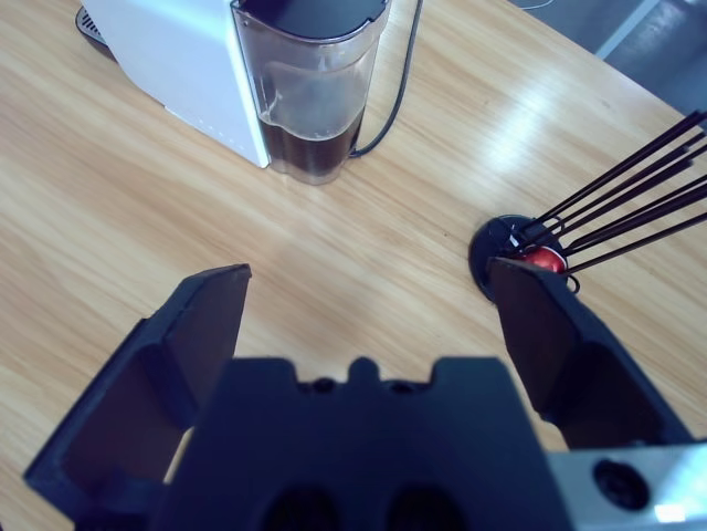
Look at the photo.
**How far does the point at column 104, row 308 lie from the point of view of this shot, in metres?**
0.290 m

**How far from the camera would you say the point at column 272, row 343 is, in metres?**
0.304 m

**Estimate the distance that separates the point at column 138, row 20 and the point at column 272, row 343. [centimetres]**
27.2 cm

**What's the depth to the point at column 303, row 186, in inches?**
13.6 in

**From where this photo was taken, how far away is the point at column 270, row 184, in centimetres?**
34.1 cm

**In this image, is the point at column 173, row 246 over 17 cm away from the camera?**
yes

